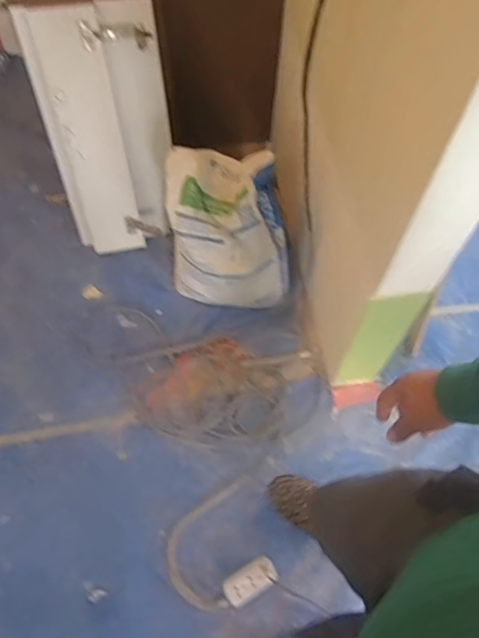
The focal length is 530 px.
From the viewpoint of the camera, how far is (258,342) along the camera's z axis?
153.8cm

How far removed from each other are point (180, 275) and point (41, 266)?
0.428 metres

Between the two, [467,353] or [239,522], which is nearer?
[239,522]

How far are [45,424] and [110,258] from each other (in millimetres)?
510

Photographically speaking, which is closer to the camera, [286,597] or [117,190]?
[286,597]

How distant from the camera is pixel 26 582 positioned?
1.222 metres

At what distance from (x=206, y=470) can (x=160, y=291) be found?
54.5 centimetres

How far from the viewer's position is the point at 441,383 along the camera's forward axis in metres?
0.530

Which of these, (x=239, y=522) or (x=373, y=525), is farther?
(x=239, y=522)

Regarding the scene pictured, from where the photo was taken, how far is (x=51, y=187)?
67.80 inches

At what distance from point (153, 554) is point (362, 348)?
0.751m

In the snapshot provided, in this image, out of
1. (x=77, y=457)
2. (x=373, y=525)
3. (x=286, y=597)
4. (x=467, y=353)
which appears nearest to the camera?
(x=373, y=525)

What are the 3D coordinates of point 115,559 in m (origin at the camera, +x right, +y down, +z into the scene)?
(-0.284, 0.555, 1.252)

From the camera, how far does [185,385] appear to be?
56.47 inches

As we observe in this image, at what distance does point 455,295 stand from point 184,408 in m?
0.870

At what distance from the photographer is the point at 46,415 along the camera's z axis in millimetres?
1420

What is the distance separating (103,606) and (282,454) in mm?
529

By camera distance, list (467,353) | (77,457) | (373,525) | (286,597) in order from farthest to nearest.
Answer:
1. (467,353)
2. (77,457)
3. (286,597)
4. (373,525)

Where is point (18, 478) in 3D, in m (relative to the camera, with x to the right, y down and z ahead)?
(-0.534, 0.386, 1.316)

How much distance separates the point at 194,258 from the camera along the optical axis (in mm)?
1343

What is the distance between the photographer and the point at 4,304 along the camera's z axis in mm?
1539

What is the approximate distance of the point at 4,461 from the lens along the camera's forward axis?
4.349 feet

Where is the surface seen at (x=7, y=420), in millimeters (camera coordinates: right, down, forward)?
(-607, 264, 1415)
